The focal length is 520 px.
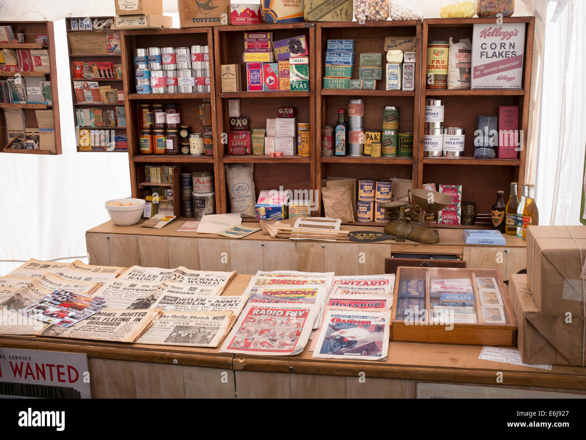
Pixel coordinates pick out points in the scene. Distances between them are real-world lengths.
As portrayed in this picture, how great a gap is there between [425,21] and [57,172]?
3557mm

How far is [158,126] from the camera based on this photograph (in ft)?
13.3

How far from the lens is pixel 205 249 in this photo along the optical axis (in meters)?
3.69

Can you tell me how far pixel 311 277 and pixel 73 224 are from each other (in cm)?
348

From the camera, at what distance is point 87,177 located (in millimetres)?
4921

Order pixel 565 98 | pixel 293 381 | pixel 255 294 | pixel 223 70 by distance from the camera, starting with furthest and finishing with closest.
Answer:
1. pixel 223 70
2. pixel 565 98
3. pixel 255 294
4. pixel 293 381

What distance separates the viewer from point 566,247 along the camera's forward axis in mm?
1612

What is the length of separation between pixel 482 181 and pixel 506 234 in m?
0.51

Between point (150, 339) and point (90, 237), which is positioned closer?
point (150, 339)

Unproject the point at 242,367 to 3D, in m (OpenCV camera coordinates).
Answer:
(-0.18, 0.51, 1.80)

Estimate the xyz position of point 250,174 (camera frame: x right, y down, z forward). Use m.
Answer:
(-0.34, -0.37, 4.14)

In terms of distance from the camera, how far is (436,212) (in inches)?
146

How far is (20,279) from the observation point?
8.05ft

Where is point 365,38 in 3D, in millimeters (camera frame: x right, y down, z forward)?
(534, -1325, 3788)

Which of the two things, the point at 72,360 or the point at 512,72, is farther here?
the point at 512,72

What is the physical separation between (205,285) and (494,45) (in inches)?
97.0

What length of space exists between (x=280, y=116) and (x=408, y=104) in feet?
3.17

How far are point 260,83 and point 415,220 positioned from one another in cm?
151

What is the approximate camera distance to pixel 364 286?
2.35m

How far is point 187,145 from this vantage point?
13.3 feet

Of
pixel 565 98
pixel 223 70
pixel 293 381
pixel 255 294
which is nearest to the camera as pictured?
pixel 293 381

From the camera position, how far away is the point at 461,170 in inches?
153

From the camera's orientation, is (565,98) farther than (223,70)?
No
